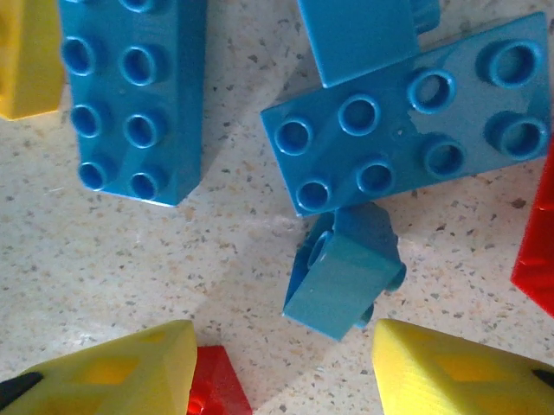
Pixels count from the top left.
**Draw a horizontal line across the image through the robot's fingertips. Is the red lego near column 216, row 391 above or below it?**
Below

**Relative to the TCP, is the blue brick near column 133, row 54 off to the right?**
No

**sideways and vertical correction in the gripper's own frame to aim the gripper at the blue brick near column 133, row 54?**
Left by 3.7 cm, then up by 7.0 cm

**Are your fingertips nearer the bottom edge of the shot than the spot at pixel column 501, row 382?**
No

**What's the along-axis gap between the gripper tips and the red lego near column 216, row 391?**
2.6 cm

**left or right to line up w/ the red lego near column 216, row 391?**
Left

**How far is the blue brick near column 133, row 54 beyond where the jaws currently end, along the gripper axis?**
2.2 cm

